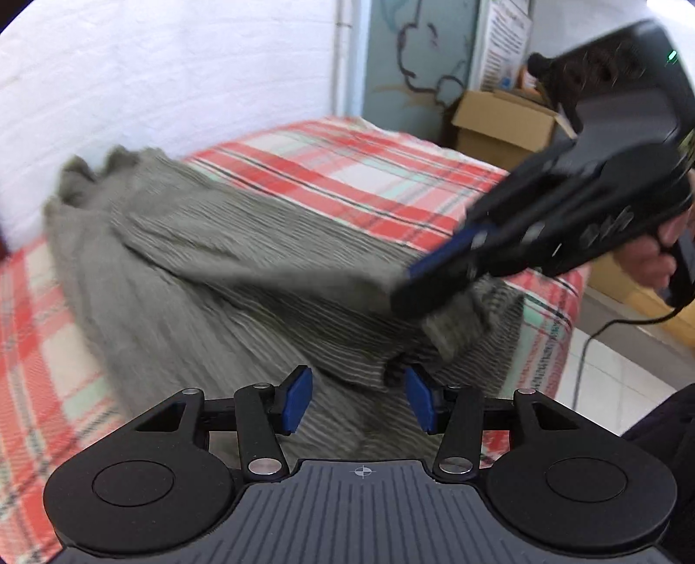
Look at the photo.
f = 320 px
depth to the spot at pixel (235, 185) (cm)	40.2
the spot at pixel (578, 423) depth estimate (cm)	6.9
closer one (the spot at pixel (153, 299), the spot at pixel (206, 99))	spot at pixel (153, 299)
